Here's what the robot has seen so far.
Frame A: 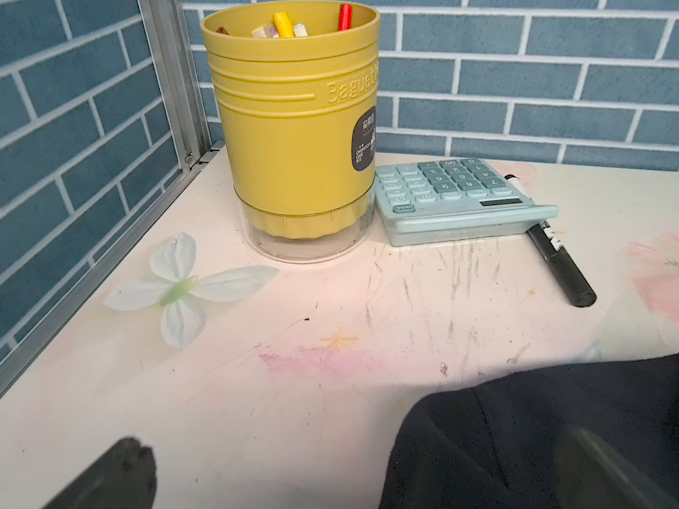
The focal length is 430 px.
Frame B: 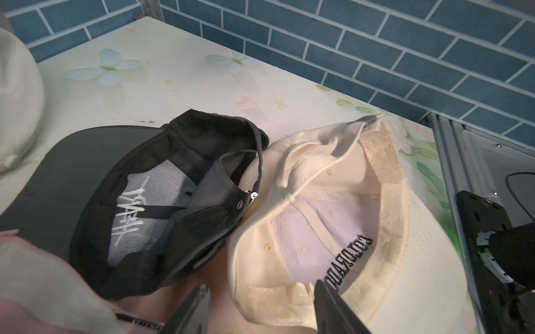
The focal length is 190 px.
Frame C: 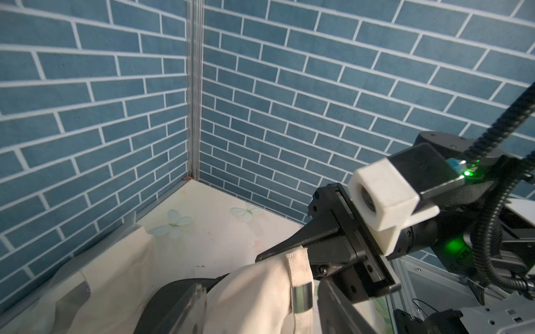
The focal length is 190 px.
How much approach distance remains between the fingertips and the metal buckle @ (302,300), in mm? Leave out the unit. 19
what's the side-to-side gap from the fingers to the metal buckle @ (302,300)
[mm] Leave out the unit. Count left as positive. -29
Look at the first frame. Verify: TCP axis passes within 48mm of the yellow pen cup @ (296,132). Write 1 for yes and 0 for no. 1
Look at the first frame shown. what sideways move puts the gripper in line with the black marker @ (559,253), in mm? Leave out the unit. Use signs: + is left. -147
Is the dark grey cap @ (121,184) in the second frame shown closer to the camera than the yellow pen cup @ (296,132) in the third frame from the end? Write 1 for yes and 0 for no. 1
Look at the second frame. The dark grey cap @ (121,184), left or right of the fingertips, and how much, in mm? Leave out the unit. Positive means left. +153
